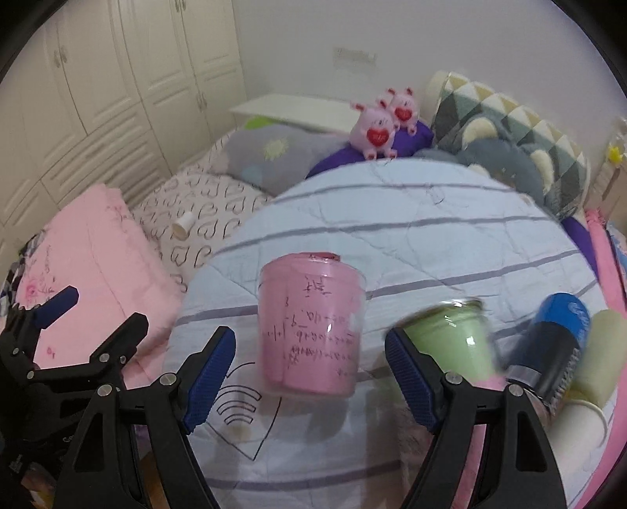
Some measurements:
- Roughly how far is the spot at (180, 142) from the spot at (343, 107) in the actual scene? Roughly is fine.
- Approximately 110 centimeters
- Taking the spot at (434, 357) as the closer one, how much farther is the spot at (180, 142)? Roughly is fine.
- Approximately 123 centimeters
- Judging by depth only, is the spot at (299, 239) nearer to the viewer than the spot at (343, 107)? (Y/N)
- Y
- Which is closer: the spot at (259, 259), the spot at (221, 121)?
- The spot at (259, 259)
- How much distance lies between the spot at (216, 242) and the spot at (434, 357), point to point? Roughly is fine.
- Approximately 80 centimeters
- depth of the spot at (216, 242)
Roughly is fine.
- Approximately 79 centimeters
- Could you work out the distance between the spot at (221, 121) and the spot at (299, 239)? Roughly is fine.
- Approximately 178 centimeters
